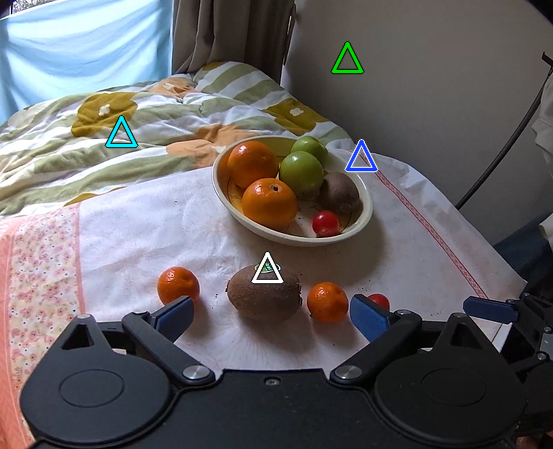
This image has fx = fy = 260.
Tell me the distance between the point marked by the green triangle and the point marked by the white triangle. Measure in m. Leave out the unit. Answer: 1.114
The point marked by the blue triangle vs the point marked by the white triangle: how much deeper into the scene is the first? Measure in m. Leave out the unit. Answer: 0.219
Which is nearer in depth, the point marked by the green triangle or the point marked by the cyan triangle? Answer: point marked by the cyan triangle
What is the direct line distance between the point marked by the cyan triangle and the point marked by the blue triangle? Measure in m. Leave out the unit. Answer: 0.687
